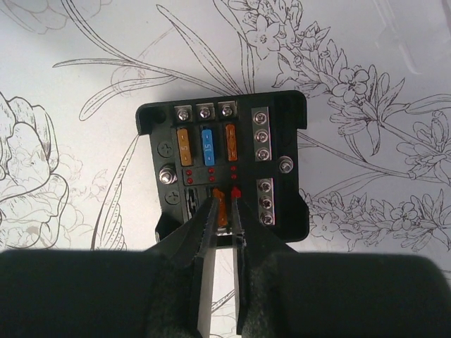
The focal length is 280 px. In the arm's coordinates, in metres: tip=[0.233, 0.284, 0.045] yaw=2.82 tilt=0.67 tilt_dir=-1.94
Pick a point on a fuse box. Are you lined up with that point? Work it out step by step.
Fuse box: at (243, 158)
Where the gripper would land if lowered vertically: (217, 200)
Gap right in the image ≈ 0.015 m
Gap up in the image ≈ 0.023 m
Image right, in the arm's axes = (cos(yaw), sin(yaw)) = (cos(2.82), sin(2.82)) = (-0.949, 0.316)
Image up, in the arm's axes = (-sin(yaw), cos(yaw)) = (-0.316, -0.949)
Move = gap right × image right + gap up × image up = 0.015 × (-0.949, 0.316) + 0.023 × (-0.316, -0.949) = (-0.022, -0.017) m
Target = tip + move = (0.233, 0.284) + (-0.022, -0.017) = (0.211, 0.267) m
Length of the move = √((-0.022)² + (-0.017)²) = 0.028 m
Lined up (within 0.02 m)? 0.028 ≥ 0.02, so no
